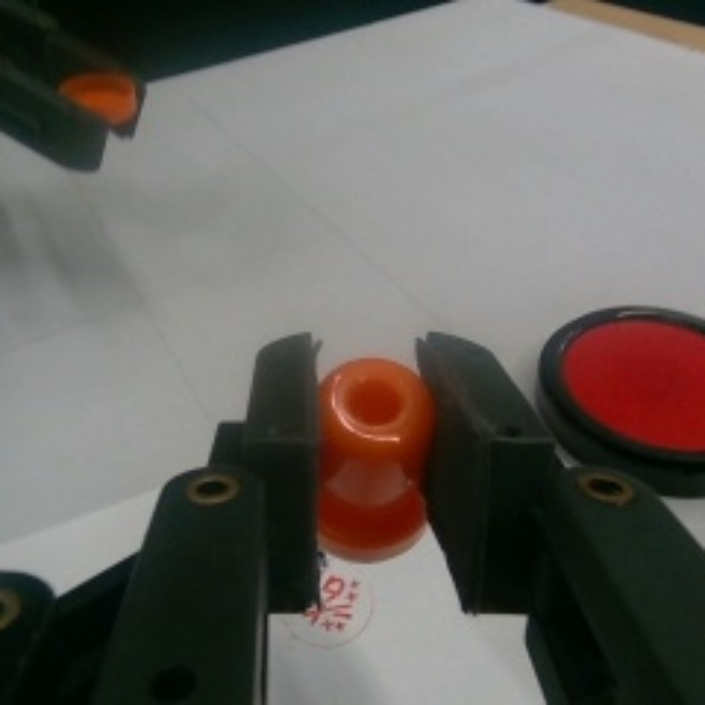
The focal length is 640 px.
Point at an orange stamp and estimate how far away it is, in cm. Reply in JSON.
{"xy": [368, 453], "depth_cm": 8.4}
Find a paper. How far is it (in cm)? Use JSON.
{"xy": [398, 618], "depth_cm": 16.0}
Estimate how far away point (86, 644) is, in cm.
6.3
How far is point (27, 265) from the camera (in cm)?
29.5
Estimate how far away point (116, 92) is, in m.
0.231
